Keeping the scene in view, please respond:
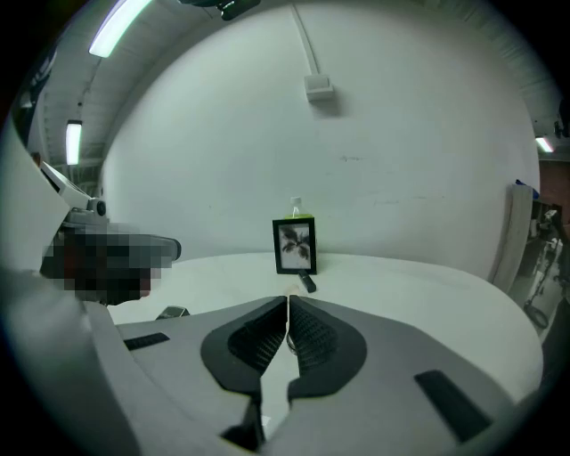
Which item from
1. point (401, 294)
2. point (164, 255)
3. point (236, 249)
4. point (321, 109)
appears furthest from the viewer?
point (236, 249)

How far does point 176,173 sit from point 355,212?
2.871 feet

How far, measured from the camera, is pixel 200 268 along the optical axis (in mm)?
449

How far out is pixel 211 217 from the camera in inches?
22.71

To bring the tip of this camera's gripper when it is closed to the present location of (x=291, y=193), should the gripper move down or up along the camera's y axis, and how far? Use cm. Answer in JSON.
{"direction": "up", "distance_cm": 17.7}

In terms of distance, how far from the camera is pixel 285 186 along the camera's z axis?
1.521 feet

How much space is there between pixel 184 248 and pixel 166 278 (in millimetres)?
352

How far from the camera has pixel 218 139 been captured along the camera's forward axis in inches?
18.68

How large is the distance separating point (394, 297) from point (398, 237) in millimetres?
280

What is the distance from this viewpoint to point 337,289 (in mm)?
283

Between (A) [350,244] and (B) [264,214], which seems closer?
(A) [350,244]

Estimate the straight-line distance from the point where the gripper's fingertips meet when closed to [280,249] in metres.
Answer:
0.264

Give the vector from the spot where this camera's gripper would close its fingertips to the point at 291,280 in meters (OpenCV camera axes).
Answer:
(0.016, 0.082, 0.237)

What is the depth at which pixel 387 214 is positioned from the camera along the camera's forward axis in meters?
0.400

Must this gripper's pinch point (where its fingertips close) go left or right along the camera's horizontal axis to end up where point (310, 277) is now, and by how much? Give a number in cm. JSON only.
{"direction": "right", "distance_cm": 6.0}

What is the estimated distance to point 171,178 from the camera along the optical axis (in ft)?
1.940

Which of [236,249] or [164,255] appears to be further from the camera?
[236,249]

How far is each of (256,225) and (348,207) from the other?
0.352 m

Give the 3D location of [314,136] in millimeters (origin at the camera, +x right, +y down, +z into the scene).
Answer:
(89, -311, 397)

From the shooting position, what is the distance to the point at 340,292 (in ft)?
0.895

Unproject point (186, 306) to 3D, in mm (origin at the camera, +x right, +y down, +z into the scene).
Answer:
(-251, 192, 258)

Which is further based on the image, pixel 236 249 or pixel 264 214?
pixel 236 249

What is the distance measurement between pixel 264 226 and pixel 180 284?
359 mm

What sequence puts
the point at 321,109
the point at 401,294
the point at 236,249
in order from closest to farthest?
the point at 401,294
the point at 321,109
the point at 236,249

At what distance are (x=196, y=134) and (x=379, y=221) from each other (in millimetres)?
870

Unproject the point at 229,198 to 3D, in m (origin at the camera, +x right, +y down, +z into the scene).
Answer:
(-0.247, -0.129, 0.530)

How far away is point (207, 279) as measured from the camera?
37.8 centimetres
